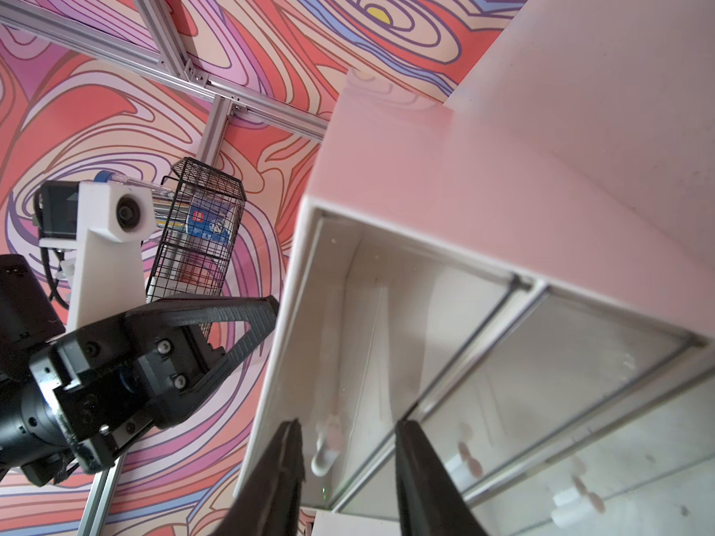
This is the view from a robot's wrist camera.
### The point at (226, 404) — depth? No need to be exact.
0.56 m

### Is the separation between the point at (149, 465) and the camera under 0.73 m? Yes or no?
Yes

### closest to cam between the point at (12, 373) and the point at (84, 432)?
The point at (84, 432)

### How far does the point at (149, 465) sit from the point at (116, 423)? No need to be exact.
0.50 m

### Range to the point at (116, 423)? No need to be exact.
0.16 m

